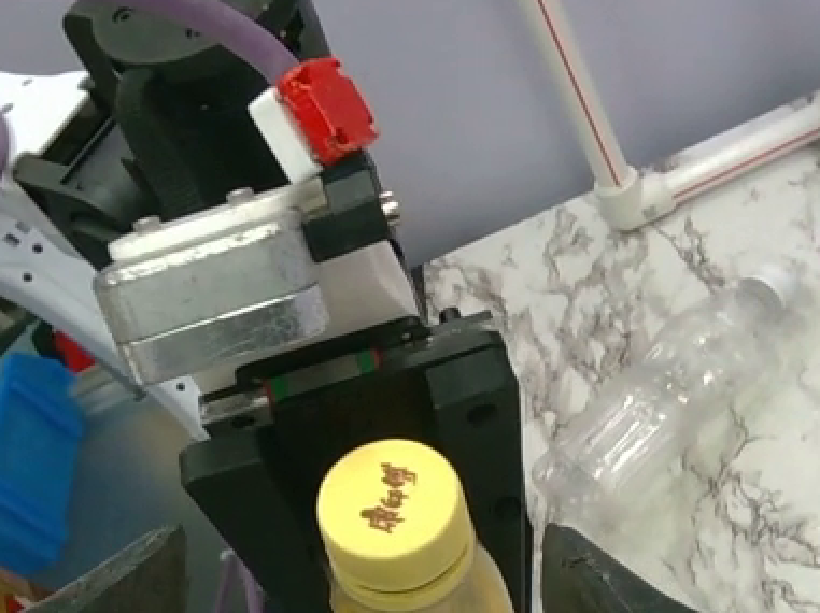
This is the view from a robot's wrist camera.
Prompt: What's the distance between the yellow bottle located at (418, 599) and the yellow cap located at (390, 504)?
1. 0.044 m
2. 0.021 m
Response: 2

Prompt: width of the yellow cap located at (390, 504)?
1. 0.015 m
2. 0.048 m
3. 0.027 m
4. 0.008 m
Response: 3

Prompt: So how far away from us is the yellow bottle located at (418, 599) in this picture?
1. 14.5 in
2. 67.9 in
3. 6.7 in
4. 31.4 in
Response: 3

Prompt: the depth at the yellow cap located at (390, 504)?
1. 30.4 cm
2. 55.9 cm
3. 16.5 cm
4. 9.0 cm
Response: 3

